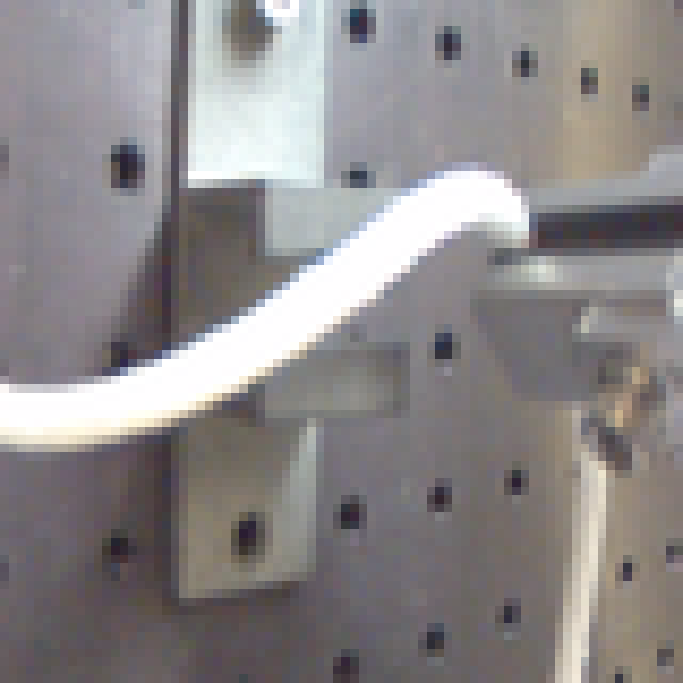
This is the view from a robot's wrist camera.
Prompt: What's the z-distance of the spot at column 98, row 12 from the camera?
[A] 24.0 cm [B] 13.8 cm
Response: [B]

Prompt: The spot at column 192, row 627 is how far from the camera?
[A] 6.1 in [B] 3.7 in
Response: [A]

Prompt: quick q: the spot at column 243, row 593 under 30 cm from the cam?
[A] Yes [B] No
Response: [A]

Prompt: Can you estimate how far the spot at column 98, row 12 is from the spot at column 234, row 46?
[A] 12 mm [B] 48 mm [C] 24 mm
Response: [C]

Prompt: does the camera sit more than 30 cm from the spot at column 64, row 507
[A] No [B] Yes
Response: [A]

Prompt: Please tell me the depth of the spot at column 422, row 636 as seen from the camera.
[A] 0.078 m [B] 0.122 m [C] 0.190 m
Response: [C]

